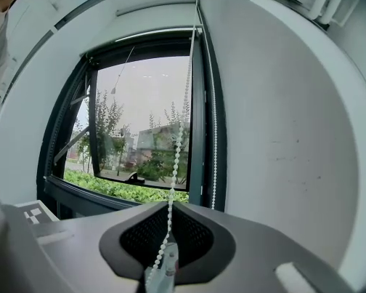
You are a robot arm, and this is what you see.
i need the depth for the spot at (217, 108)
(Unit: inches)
Looking through the camera, the spot at (217, 108) is about 11 inches away.

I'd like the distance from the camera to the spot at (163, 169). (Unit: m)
The spot at (163, 169) has a depth from the camera of 0.60 meters.

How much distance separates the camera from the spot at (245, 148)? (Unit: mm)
From the viewpoint of this photo, the spot at (245, 148) is 178 millimeters away.

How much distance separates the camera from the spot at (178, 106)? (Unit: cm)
In camera coordinates, the spot at (178, 106) has a depth of 55 centimeters.

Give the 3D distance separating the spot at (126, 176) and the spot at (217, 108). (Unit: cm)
Measured point to point, the spot at (126, 176) and the spot at (217, 108) are 62 centimeters apart.

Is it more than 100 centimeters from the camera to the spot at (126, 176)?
No.

